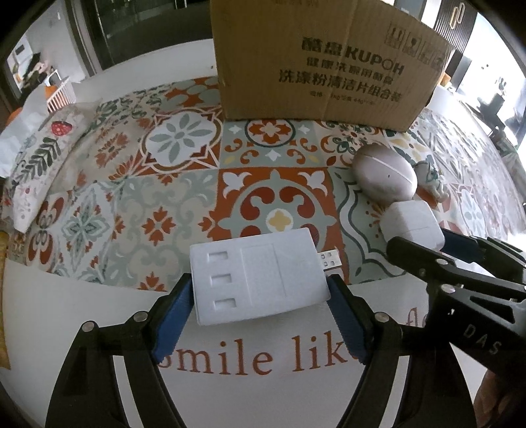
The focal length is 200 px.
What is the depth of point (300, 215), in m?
0.147
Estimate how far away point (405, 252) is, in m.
0.101
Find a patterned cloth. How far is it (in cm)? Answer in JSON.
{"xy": [159, 177], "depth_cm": 16.0}
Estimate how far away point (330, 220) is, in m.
0.146
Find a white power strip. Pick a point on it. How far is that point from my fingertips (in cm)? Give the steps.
Where the fingertips would meet: at (260, 276), depth ≈ 13.1 cm
White power strip: at (260, 275), depth ≈ 10.7 cm
Forward = object depth − fingertip depth = 10.7 − 13.1 = -2.4 cm
Right of the fingertips ≈ 0.0 cm
Down from the fingertips ≈ -0.7 cm
Total distance = √(forward² + right² + down²) = √((-2.4)² + 0.0² + (-0.7)²) = 2.5 cm
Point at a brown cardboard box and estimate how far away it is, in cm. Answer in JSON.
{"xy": [353, 61], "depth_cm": 11.8}
